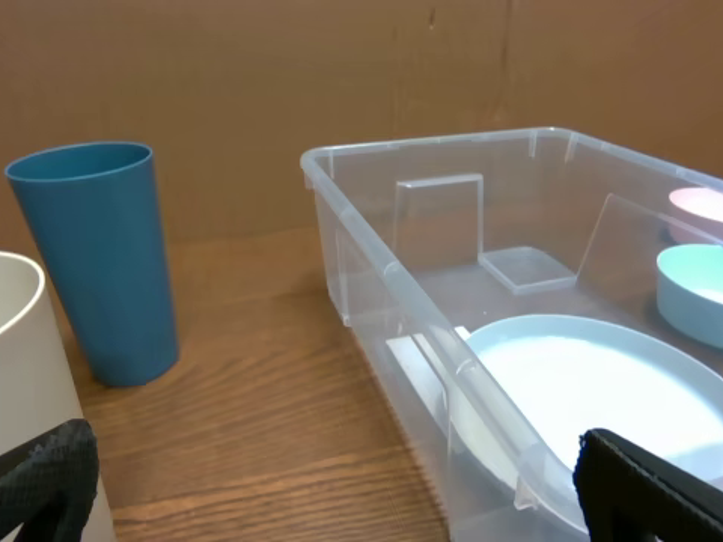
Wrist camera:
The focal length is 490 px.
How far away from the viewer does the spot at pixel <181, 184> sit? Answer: 56.7 centimeters
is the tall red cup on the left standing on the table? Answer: it is on the table, but it's blue, not red.
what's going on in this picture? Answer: a gripper's dark fingers are over a wooden table with a blue cup, a cream cup, and a clear plastic bin holding pastel dishes.
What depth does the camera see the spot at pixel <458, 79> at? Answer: 60.6 centimeters
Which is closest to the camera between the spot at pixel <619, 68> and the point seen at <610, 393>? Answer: The point seen at <610, 393>
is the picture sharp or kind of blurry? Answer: it's a bit soft, but everything is still easy to make out.
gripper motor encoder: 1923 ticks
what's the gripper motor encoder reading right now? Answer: 1923 ticks
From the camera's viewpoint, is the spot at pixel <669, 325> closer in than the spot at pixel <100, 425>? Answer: No
